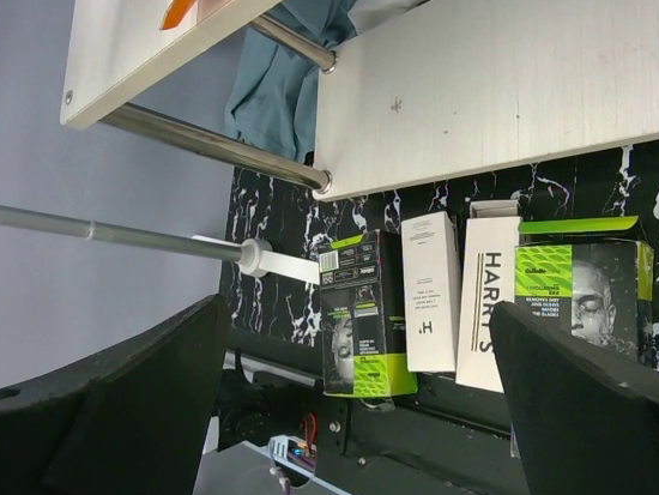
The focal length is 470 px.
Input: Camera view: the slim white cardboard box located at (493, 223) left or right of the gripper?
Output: Right
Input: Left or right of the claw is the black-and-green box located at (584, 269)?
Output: Right
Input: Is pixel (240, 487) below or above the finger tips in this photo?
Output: Below
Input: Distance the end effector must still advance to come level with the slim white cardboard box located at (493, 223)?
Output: Around 23.3 centimeters
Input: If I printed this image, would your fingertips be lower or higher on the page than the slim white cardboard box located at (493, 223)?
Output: Lower
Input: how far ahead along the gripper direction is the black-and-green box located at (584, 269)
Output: Around 15.0 centimeters
